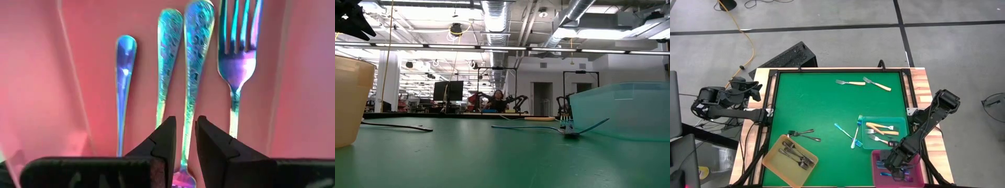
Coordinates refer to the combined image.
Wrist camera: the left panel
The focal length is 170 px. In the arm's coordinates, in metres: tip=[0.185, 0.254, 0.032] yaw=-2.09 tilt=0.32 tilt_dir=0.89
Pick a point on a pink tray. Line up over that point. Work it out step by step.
Pink tray: pixel (47, 78)
Going straight down, the gripper lands at: (193, 108)
Error right in the picture: about -0.121 m
Error up in the picture: about 0.021 m
Picture right, in the arm's axes = (cos(yaw), sin(yaw)) = (cos(-2.09), sin(-2.09)) = (-0.496, -0.868)
Picture up, in the arm's axes = (-sin(yaw), cos(yaw)) = (0.868, -0.496)
Move = error right * picture right + error up * picture up = -0.121 * (-0.496, -0.868) + 0.021 * (0.868, -0.496) = (0.078, 0.095) m
Goal = tip + move = (0.185, 0.254) + (0.078, 0.095) = (0.263, 0.349) m
Length of the move = sqrt(0.078^2 + 0.095^2) = 0.123 m
Lined up before the move (within 0.02 m)? 0.123 >= 0.02, so no
